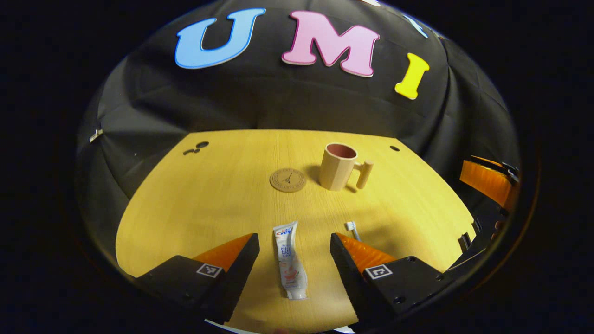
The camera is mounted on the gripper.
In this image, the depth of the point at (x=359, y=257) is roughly 89 mm.
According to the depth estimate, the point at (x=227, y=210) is 274 mm from the camera.
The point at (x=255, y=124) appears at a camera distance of 571 mm.
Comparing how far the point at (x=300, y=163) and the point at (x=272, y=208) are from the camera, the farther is the point at (x=300, y=163).
